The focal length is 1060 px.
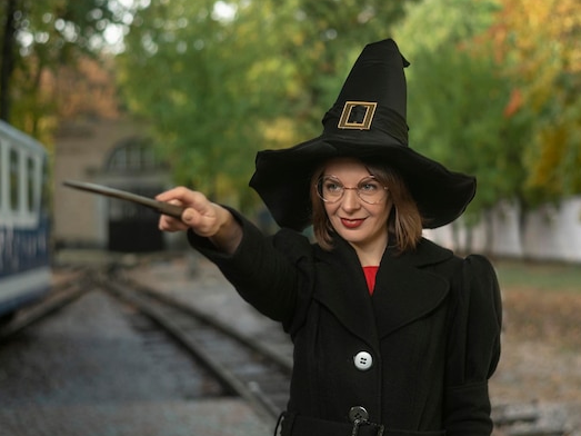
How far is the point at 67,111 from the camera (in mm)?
58066

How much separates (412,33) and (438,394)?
3505cm

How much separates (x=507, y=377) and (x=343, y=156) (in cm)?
967

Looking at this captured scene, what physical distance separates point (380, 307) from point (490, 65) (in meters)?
33.3

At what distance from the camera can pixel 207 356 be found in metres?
13.5

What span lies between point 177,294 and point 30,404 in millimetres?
16226

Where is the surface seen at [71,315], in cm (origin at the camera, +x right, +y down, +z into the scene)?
(-426, 189, 2069)

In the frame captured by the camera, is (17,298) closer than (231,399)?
No

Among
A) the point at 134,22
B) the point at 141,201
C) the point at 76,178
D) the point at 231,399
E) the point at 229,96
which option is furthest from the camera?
the point at 76,178

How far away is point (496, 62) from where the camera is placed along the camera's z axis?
117ft

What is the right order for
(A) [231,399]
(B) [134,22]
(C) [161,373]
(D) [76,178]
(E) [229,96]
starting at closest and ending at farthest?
1. (A) [231,399]
2. (C) [161,373]
3. (B) [134,22]
4. (E) [229,96]
5. (D) [76,178]

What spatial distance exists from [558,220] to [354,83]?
36304 millimetres

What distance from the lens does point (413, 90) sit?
35.4 meters

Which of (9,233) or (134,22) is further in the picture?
(134,22)

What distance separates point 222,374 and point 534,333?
684 cm

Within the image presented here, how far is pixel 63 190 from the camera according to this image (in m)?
55.2

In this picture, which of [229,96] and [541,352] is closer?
[541,352]

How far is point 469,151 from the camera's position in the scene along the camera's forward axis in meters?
35.7

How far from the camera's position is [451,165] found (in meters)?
35.8

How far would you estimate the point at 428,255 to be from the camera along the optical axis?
3.19m

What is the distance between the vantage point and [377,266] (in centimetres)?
318

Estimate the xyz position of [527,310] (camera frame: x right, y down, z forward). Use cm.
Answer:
(467, 183, 2086)

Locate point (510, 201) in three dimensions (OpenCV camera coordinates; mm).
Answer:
(8467, -620, 40746)
